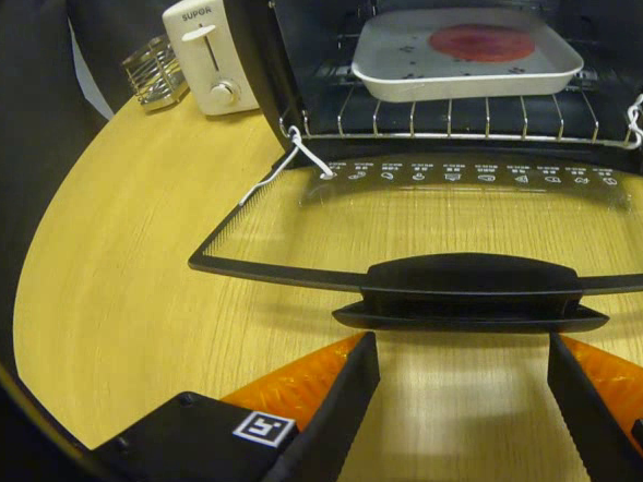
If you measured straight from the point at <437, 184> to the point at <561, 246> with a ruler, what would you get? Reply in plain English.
9.4 cm
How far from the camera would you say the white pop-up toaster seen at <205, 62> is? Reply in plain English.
That's 30.6 cm.
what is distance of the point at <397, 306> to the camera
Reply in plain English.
Maybe 15.1 cm.
